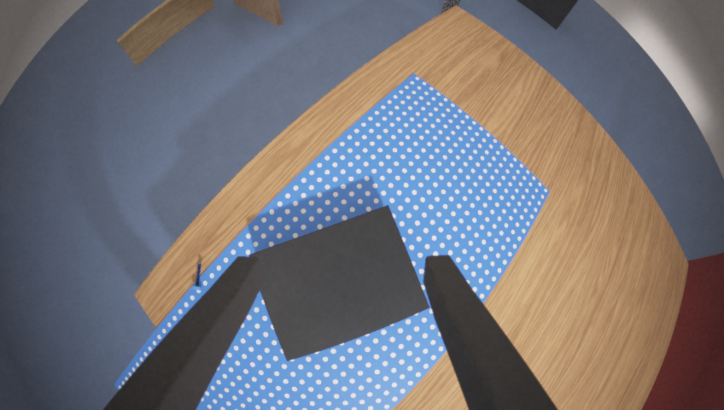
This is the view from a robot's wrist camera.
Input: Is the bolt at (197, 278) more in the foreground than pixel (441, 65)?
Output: yes
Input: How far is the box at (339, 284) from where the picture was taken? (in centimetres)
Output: around 25.4cm
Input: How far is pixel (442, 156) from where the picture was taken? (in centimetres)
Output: around 34.5cm
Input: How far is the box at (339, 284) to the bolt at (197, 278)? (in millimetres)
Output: around 171mm
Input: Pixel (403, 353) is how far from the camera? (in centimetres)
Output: around 27.8cm
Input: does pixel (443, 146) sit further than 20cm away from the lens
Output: yes
